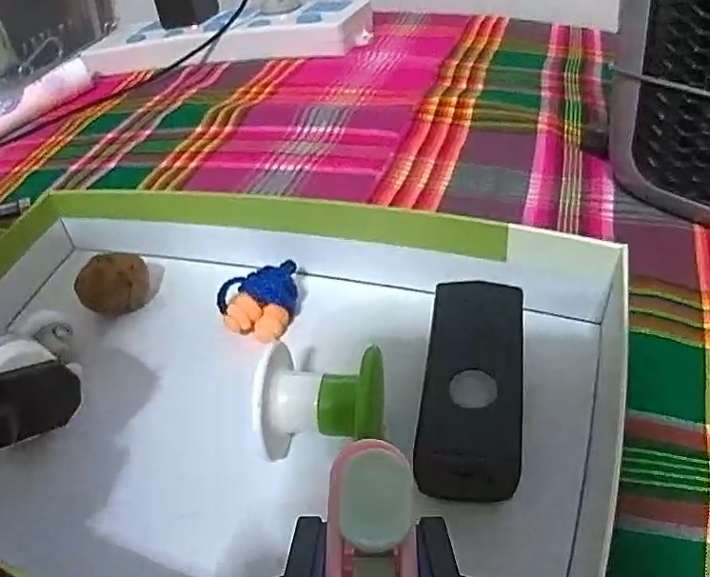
Tell me how far into the scene the spot at (477, 167) sits, measured from the camera.
Approximately 27.1 cm.
Tell me how far into the scene the spot at (643, 13) sits, measured from the camera.
Approximately 18.5 cm.
Tell me how far into the scene the spot at (622, 180) sits, measured from the camera.
Approximately 23.5 cm.
Tell me how far into the scene the spot at (336, 368) sits, measured from the camera.
Approximately 18.6 cm.
